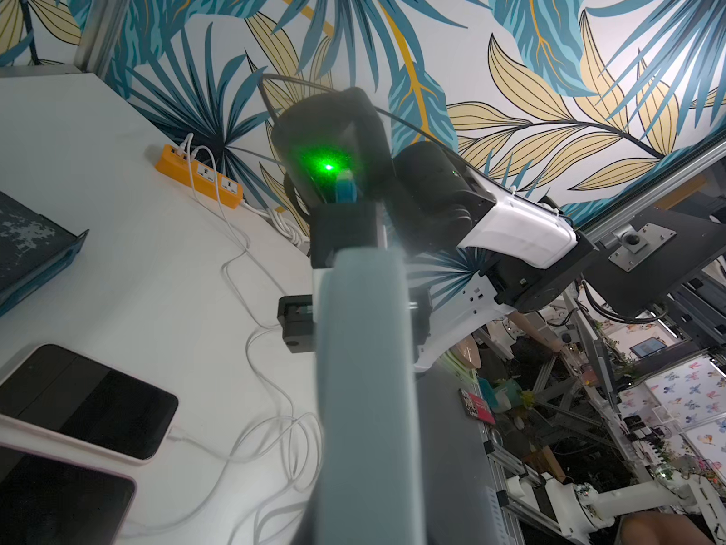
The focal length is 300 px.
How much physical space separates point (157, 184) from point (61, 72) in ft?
0.86

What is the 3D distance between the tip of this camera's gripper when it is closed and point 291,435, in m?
0.42

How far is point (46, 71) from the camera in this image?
523mm

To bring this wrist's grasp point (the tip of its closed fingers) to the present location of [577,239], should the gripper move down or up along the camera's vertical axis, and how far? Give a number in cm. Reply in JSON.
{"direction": "up", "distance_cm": 8.8}

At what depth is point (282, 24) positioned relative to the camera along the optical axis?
566 millimetres

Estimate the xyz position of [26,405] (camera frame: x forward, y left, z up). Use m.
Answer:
(0.277, 0.310, -0.114)

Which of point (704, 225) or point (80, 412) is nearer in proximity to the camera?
point (80, 412)

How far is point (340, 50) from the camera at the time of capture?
22.83 inches

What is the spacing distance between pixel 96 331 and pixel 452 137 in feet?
2.21

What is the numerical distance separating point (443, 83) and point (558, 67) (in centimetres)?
21.1

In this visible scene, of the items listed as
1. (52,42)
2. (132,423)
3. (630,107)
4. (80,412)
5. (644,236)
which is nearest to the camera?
(80,412)

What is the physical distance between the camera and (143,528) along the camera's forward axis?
0.212 ft

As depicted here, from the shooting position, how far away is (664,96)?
0.59 metres

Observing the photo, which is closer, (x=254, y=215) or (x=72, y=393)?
(x=72, y=393)

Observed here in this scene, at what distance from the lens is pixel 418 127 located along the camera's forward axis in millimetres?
640

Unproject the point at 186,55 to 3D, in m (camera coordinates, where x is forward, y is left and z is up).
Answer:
(0.601, 0.352, 0.405)

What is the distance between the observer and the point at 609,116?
0.61 meters

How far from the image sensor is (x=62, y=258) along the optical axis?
351mm

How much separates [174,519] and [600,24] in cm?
80.5

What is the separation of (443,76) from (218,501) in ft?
2.38

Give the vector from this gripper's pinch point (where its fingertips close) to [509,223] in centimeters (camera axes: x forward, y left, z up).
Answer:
(22.0, -15.2, 9.7)

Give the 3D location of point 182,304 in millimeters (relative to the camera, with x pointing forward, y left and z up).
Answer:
(451, 268, -45)

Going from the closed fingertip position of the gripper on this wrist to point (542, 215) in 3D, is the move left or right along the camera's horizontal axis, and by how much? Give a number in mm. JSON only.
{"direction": "right", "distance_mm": 200}

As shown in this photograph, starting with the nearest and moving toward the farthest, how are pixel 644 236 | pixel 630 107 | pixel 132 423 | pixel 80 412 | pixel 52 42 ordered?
pixel 80 412
pixel 132 423
pixel 52 42
pixel 630 107
pixel 644 236

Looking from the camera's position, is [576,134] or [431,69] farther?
[576,134]

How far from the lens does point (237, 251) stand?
597mm

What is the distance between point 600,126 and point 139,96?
968 millimetres
